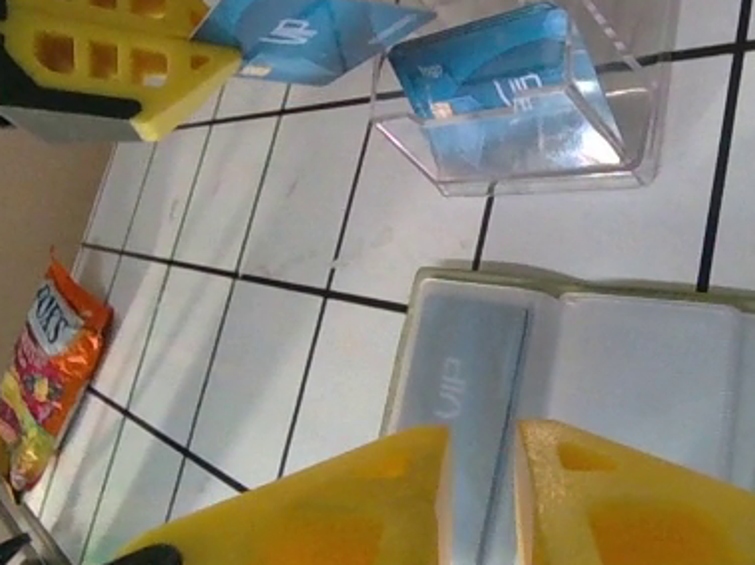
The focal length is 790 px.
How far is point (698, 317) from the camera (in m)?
0.223
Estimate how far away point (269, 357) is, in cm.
39.7
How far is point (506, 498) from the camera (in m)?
0.246
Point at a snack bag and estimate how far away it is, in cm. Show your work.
Position in the image: (62, 335)
Edge pixels: (2, 478), (83, 289)
Size in pixels = sqrt((83 - 2)^2 + (478 - 289)^2) = 206 px
Physical size: about 14.9 cm
Depth = focal length * physical size / size in pixels = 790 * 14.9 / 206 = 57.1 cm
